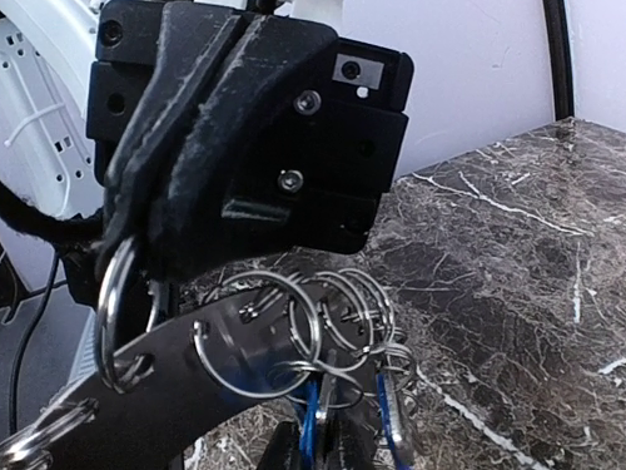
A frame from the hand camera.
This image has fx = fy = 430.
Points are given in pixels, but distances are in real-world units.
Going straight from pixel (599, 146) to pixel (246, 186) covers 0.62m.
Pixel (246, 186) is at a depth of 0.12m.
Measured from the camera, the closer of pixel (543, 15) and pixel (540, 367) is pixel (540, 367).
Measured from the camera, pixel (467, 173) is 0.57m away.
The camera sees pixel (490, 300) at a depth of 0.35m.
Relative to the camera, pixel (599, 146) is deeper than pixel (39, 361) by 0.12m.
